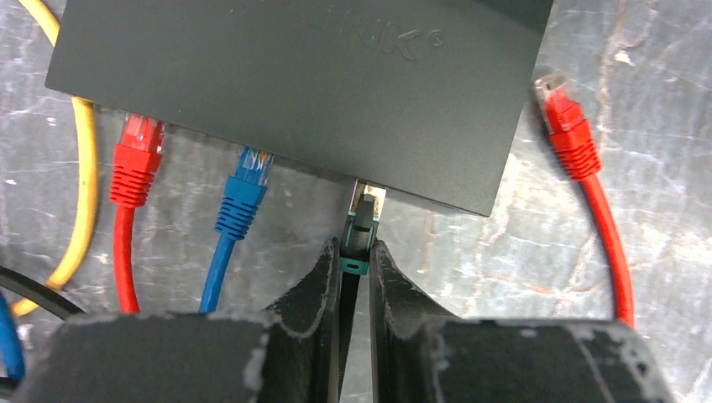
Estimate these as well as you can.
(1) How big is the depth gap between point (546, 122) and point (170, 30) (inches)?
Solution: Approximately 1.1 in.
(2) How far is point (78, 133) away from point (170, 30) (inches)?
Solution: It's about 2.5 in.
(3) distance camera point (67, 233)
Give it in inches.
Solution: I'd say 5.9 in.
